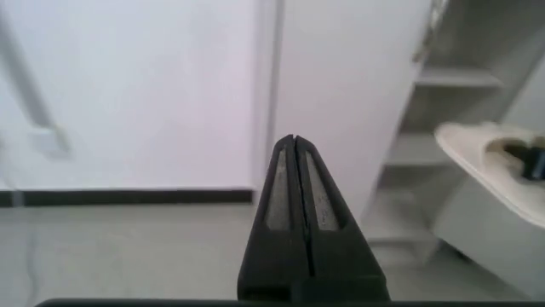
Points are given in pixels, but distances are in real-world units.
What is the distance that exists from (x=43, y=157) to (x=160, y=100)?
1.348 feet

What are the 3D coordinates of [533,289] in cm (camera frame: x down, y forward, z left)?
(30.7, 63.4, -61.6)

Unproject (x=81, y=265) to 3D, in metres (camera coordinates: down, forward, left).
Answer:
(0.312, 0.792, 0.540)

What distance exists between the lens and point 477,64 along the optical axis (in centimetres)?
64.8

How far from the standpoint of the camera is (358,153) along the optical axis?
0.570 metres

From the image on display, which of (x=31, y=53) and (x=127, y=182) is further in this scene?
(x=127, y=182)

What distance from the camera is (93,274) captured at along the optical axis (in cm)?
77.8

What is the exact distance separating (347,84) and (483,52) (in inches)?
16.38

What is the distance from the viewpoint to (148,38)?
2.195 ft

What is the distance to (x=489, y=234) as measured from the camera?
66.9 cm

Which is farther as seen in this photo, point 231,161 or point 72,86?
point 231,161

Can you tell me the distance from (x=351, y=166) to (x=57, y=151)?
2.632ft

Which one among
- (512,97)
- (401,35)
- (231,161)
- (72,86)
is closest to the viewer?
(401,35)

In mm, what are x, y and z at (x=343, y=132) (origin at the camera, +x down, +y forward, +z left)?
(-48, 534, -144)

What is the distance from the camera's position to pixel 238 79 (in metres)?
0.740

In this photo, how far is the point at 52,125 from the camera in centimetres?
76.2

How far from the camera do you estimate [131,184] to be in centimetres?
90.6

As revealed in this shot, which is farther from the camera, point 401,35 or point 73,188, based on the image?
point 73,188

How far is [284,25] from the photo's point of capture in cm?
40.4

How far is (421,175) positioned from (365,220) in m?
0.237

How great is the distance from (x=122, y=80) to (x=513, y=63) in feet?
2.958

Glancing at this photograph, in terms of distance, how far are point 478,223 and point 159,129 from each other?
34.85 inches

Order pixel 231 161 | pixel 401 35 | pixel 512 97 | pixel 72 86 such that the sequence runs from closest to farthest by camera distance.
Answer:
pixel 401 35 < pixel 512 97 < pixel 72 86 < pixel 231 161
